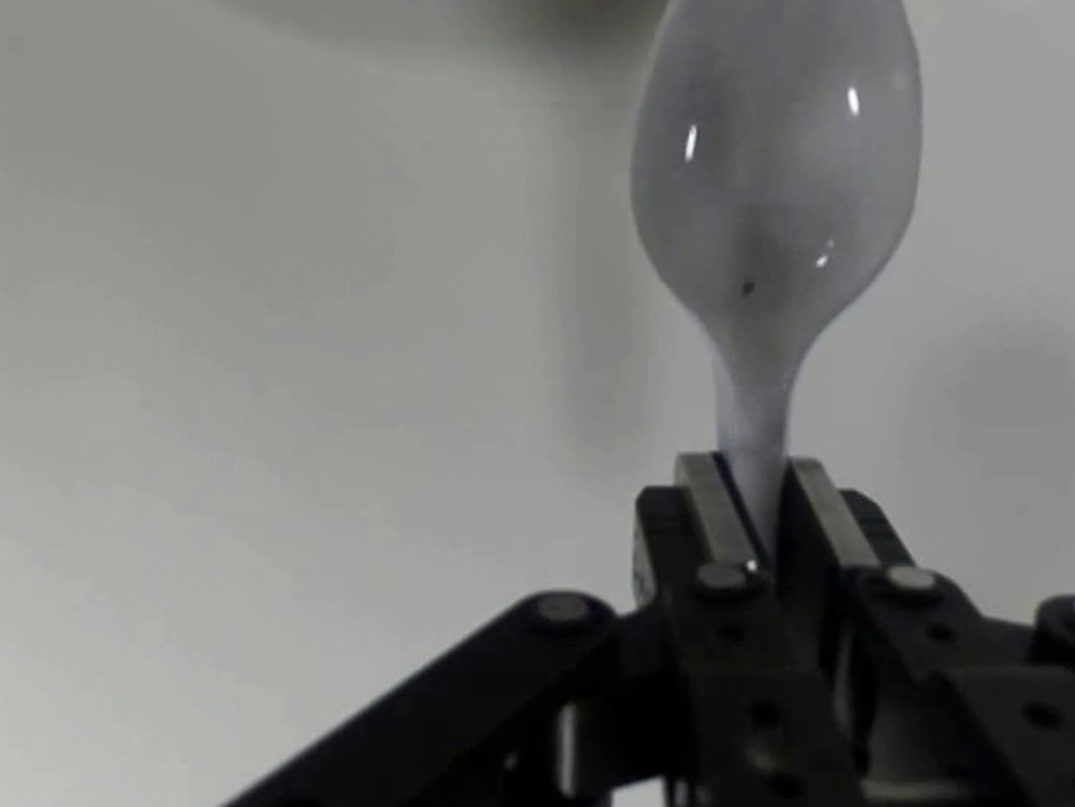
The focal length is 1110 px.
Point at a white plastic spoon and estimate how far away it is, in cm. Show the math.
Position in the image: (780, 123)
Opposite edges: (634, 213), (899, 239)
Size in pixels = √((899 − 634)² + (239 − 213)²) = 266 px
Physical size ≈ 3.8 cm
Depth = focal length × physical size / size in pixels = 1110 × 3.8 / 266 = 15.9 cm
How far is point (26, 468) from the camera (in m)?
0.251
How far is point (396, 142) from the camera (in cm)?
23.4
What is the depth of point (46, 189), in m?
0.242
